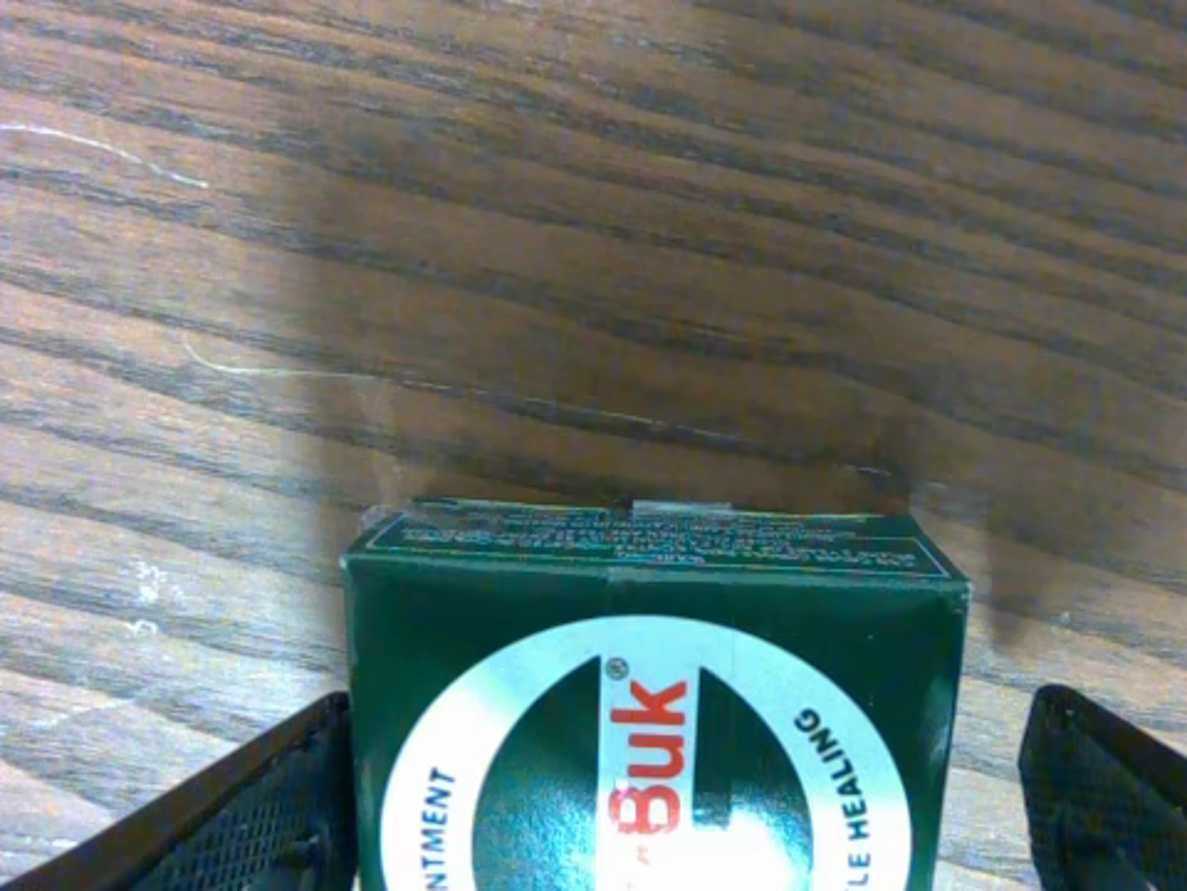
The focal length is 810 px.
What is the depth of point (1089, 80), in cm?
9.1
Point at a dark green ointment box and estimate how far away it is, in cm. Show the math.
Pixel: (656, 676)
Edges: (352, 695), (955, 695)
Size in pixels = 955 − 352 = 603 px
Physical size ≈ 6.0 cm
Depth = focal length × physical size / size in pixels = 810 × 6.0 / 603 = 8.1 cm
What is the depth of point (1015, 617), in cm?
10.6
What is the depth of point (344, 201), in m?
0.093
